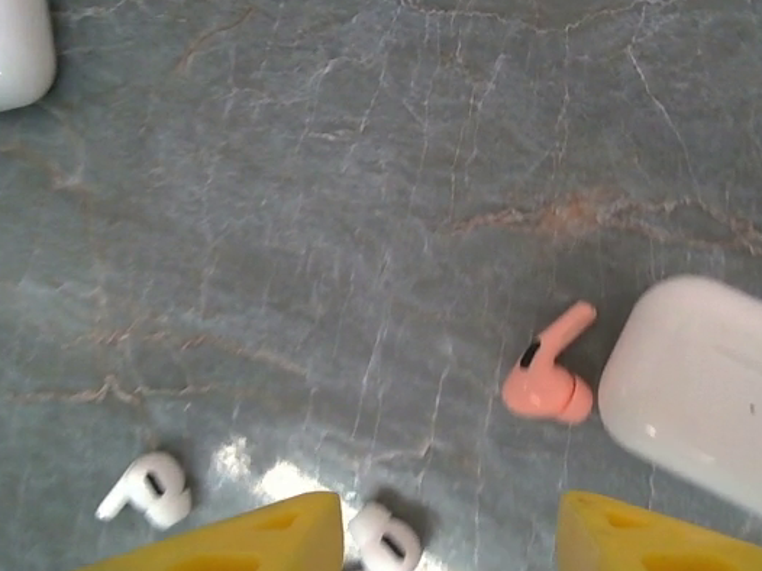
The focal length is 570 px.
Say right or left: where are the gripper jaws relative to the white case at (746, 399) in the photo? Format: JSON
=> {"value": "left"}
In the wrist camera image, does the white earbud at (149, 486) need to be moved right or left to be at the white case at (746, 399)? Format: JSON
=> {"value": "right"}
With the gripper held still, would the pink earbud at (539, 389) need to move right to line up with it? Format: JSON
=> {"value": false}
From what you can see on screen, is the pink earbud at (539, 389) up or down from the white earbud at (149, 486)? Format: JSON
=> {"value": "up"}
